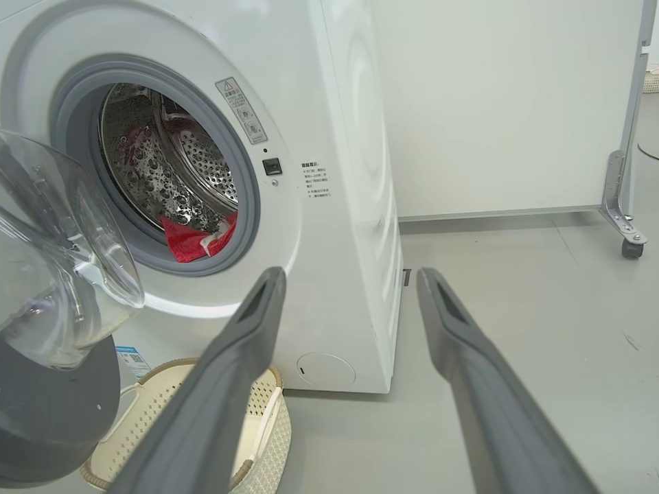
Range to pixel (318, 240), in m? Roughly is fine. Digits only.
0.47

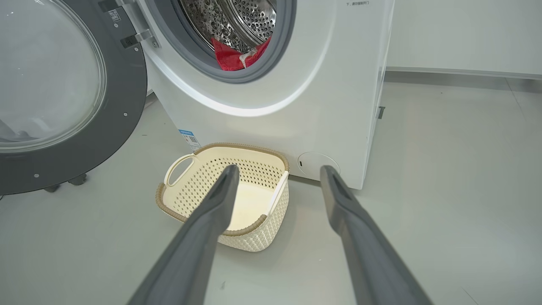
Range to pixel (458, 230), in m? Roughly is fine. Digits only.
0.45

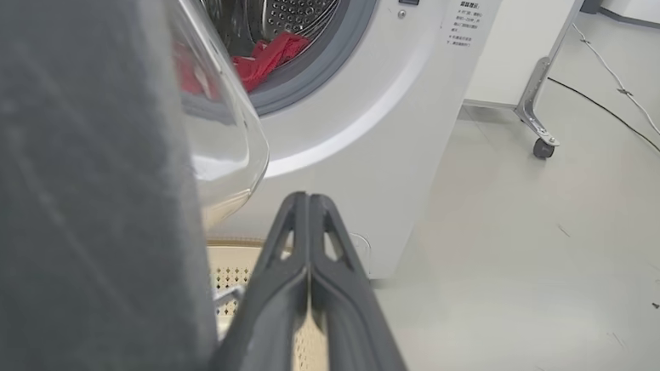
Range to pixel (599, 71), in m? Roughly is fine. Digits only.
1.95

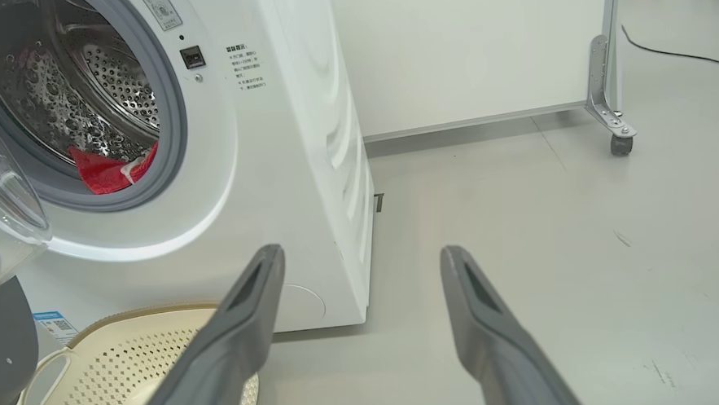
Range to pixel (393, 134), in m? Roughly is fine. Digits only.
1.14

